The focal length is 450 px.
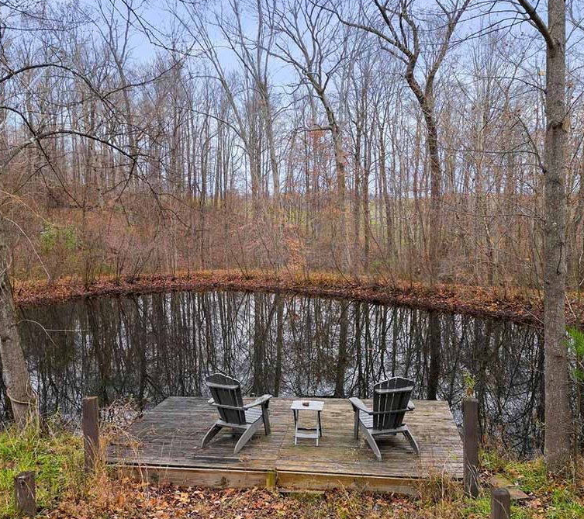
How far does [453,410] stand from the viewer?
790cm

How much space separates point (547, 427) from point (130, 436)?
182 inches

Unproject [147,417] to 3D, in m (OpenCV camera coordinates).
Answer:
(-2.07, 2.27, 6.39)

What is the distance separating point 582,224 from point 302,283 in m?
11.7

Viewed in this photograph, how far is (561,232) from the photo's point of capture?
4402 mm

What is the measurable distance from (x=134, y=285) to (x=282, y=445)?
17.6 m

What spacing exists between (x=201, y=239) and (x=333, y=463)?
20.8 meters

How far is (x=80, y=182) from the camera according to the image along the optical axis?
2837 cm

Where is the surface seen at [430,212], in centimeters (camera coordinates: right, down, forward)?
(521, -177, 1734)

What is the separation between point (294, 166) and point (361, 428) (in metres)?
19.6

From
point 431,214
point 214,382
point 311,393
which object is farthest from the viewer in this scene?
point 431,214

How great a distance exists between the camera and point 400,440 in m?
5.56

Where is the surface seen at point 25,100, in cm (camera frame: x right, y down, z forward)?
(-327, -195, 556)

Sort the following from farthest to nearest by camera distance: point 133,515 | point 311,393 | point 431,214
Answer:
point 431,214, point 311,393, point 133,515

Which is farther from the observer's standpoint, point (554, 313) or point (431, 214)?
point (431, 214)

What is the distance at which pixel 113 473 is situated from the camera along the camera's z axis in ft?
15.8

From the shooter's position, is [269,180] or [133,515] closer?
[133,515]

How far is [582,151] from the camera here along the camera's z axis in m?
11.4

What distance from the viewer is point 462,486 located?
14.8ft

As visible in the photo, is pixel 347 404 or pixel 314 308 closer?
pixel 347 404

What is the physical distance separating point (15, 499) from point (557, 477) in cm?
523

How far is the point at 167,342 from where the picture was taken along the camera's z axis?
1305 centimetres

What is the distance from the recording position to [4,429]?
694 centimetres
